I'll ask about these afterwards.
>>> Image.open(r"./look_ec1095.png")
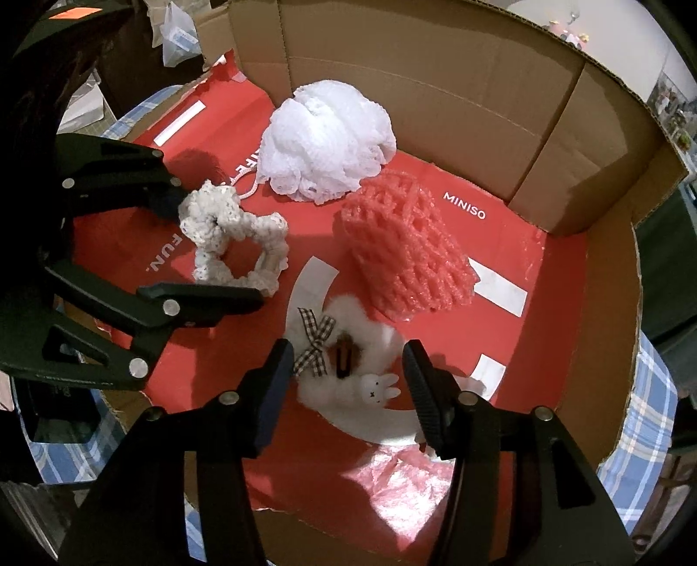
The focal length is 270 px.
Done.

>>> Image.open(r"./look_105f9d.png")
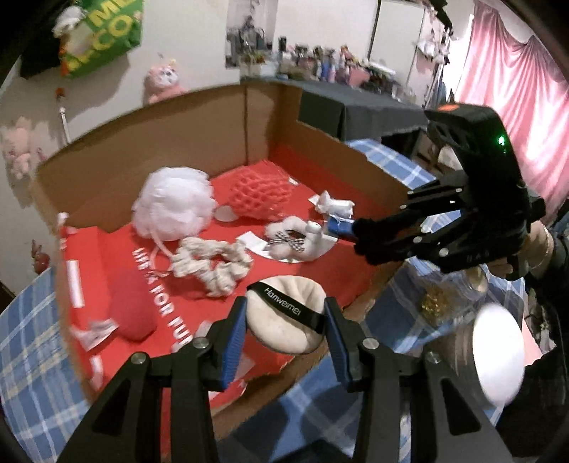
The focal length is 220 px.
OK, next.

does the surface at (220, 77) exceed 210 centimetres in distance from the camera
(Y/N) N
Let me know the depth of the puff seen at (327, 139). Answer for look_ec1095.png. 13.5 centimetres
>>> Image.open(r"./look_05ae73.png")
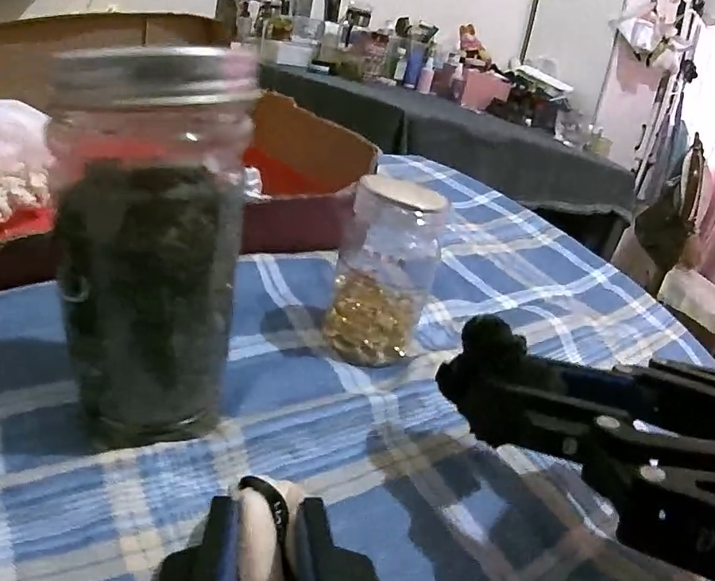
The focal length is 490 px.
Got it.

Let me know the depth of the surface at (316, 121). 33.2 centimetres
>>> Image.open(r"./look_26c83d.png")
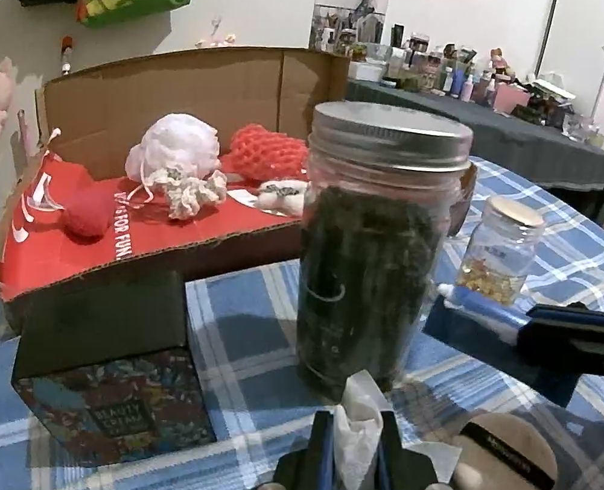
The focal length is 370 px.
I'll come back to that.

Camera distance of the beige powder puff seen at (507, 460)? 12.2 centimetres
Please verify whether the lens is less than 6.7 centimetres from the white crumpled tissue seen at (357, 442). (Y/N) N
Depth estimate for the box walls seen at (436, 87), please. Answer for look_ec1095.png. 13.8 centimetres
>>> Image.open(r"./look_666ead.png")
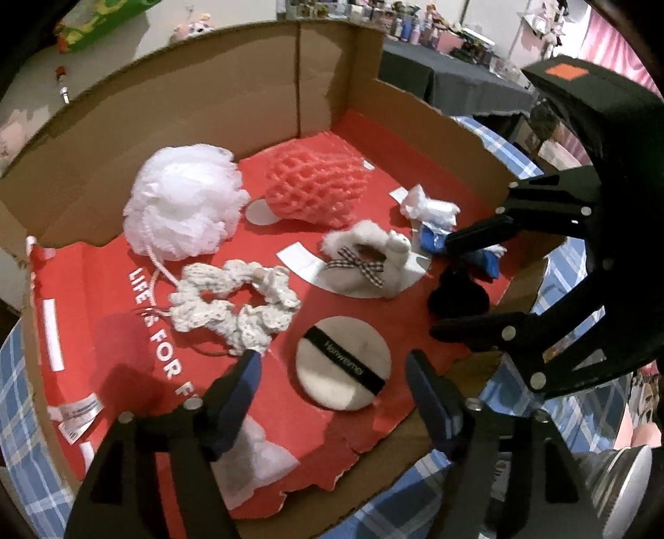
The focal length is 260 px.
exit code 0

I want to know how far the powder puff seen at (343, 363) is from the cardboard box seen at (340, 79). 26.8 centimetres
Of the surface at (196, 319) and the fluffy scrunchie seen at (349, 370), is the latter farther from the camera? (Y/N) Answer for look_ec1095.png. Y
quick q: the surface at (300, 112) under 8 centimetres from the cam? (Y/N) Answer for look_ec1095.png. N
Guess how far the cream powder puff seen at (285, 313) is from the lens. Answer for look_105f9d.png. 10.9 centimetres
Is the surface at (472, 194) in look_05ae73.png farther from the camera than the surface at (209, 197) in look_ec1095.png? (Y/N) Y
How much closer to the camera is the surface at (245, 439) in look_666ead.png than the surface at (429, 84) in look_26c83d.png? 111.6 centimetres
